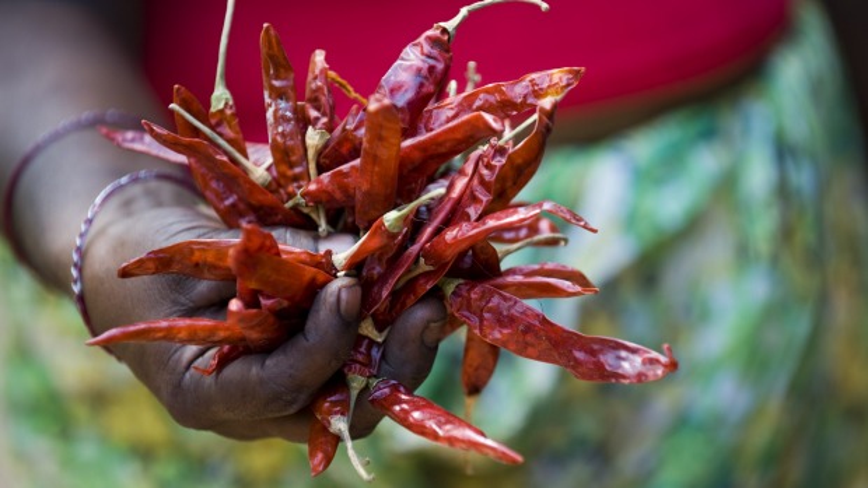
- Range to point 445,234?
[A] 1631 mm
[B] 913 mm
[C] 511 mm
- C
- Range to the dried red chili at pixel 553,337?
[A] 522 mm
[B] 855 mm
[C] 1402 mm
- A
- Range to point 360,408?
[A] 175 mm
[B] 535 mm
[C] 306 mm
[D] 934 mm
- B
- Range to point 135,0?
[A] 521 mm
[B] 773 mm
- B
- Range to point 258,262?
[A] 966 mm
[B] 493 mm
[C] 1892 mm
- B
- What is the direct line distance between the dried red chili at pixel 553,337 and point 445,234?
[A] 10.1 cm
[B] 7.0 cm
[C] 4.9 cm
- C
